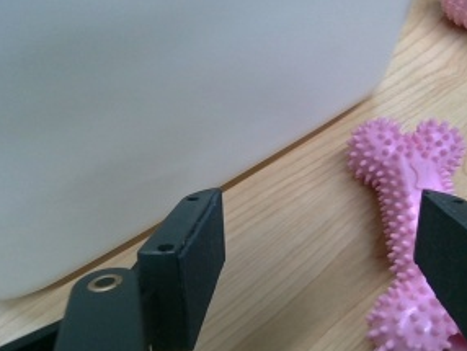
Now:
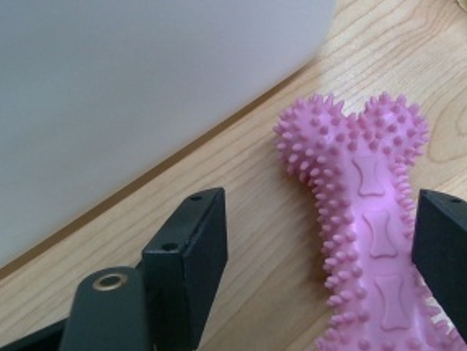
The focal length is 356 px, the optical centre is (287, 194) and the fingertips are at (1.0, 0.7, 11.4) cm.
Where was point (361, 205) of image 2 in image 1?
[418, 195]
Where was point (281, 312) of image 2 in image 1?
[351, 279]
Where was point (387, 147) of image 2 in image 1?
[435, 157]
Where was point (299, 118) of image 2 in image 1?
[369, 133]
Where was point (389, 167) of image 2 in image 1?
[437, 171]
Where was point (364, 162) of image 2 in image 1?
[419, 166]
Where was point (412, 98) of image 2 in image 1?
[452, 124]
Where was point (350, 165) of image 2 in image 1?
[408, 167]
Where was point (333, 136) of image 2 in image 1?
[395, 147]
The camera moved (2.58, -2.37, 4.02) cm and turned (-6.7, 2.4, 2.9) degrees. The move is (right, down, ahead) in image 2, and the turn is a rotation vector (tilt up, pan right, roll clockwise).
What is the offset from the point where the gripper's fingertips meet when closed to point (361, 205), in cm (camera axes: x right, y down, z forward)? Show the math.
In image 1: (418, 195)
Lens distortion: small
Without the rotation = (418, 195) rotated by (6.7, -2.4, -2.9) degrees = (401, 147)
Shift in y = 147 − 205 = -58 px
Pixels from centre = 147 − 194 = -47 px
Depth = (focal length × move down − pixels from centre × move ahead) / shift = (356 × (-2.37) − (-47) × 4.02) / (-58) = (-843.72 − (-188.94)) / (-58) = -654.78 / (-58) = 11.3 cm
Right of the camera = (x − centre x) × depth / focal length = (361 − 287) × 11.3 / 356 = 2.3 cm
Down from the camera = (y − centre y) × depth / focal length = (205 − 194) × 11.3 / 356 = 0.3 cm
Offset = (right, down, depth) − fingertips = (2.3, 0.3, 11.3) − (1.0, 0.7, 11.4) = (1.3, -0.4, -0.1) cm
If I closed now, would that point be between the fingertips? yes
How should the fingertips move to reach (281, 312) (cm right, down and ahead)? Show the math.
In image 1: (351, 279)
Lens distortion: small
Without the rotation = (351, 279) rotated by (6.7, -2.4, -2.9) degrees = (338, 233)
Shift in y = 233 − 312 = -79 px
Pixels from centre = 233 − 194 = 39 px
Depth = (focal length × move down − pixels from centre × move ahead) / shift = (356 × (-2.37) − 39 × 4.02) / (-79) = (-843.72 − 156.78) / (-79) = -1000.5 / (-79) = 12.7 cm
Right of the camera = (x − centre x) × depth / focal length = (281 − 287) × 12.7 / 356 = -0.2 cm
Down from the camera = (y − centre y) × depth / focal length = (312 − 194) × 12.7 / 356 = 4.2 cm
Offset = (right, down, depth) − fingertips = (-0.2, 4.2, 12.7) − (1.0, 0.7, 11.4) = (-1.2, 3.5, 1.3) cm
If I closed now, would that point be between the fingertips? no
